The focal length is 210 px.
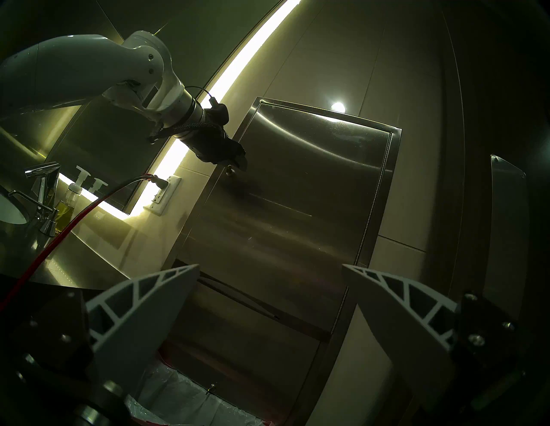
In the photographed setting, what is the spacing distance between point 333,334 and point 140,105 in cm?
51.9

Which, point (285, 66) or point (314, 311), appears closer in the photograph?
point (314, 311)

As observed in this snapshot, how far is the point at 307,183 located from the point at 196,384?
1.861 ft

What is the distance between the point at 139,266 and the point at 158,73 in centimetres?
45.7

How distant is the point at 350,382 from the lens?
0.358m

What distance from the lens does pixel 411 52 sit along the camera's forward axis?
0.629m

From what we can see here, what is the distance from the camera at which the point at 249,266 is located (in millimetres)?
465

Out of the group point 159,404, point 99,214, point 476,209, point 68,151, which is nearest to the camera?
point 476,209

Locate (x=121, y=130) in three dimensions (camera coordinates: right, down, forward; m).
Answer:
(-0.494, -0.266, 0.620)

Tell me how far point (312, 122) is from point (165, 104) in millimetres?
395

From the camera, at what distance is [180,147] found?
621 millimetres

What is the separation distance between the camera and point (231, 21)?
2.514 ft

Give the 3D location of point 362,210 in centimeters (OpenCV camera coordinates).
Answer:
(20.7, -0.3, 46.4)

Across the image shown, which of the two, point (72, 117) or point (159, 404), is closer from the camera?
point (159, 404)

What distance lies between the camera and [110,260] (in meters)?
0.529

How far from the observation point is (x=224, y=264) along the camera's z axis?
0.475 meters

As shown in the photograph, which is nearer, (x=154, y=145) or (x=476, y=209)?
(x=476, y=209)

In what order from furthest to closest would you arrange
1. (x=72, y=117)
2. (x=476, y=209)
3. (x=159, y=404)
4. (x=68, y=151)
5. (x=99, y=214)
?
(x=72, y=117), (x=68, y=151), (x=99, y=214), (x=159, y=404), (x=476, y=209)

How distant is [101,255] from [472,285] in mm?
874

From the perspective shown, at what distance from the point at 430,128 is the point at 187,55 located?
870 millimetres

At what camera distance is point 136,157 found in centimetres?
57.0

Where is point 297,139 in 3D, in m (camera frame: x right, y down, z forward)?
(0.071, -0.195, 0.557)

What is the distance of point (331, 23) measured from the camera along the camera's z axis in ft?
2.433
